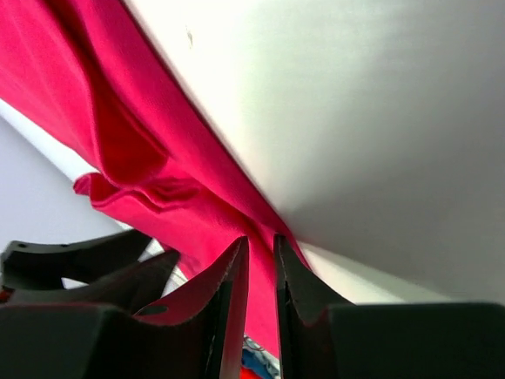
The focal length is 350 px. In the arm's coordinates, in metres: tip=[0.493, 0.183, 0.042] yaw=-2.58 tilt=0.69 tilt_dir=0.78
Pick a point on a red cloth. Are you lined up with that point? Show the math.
Red cloth: at (77, 65)
Spot straight below the gripper: (270, 231)
Error right in the image ≈ -0.096 m
Error up in the image ≈ 0.046 m
Image right, in the arm's axes = (cos(yaw), sin(yaw)) = (cos(-2.58), sin(-2.58)) = (-0.846, -0.533)
Image up, in the arm's axes = (-sin(yaw), cos(yaw)) = (0.533, -0.846)
Move = error right * image right + error up * image up = -0.096 * (-0.846, -0.533) + 0.046 * (0.533, -0.846) = (0.106, 0.012) m
Goal = tip + move = (0.493, 0.183) + (0.106, 0.012) = (0.599, 0.195) m
Length of the move = sqrt(0.106^2 + 0.012^2) = 0.107 m
Lined up (within 0.02 m)? 0.107 >= 0.02, so no
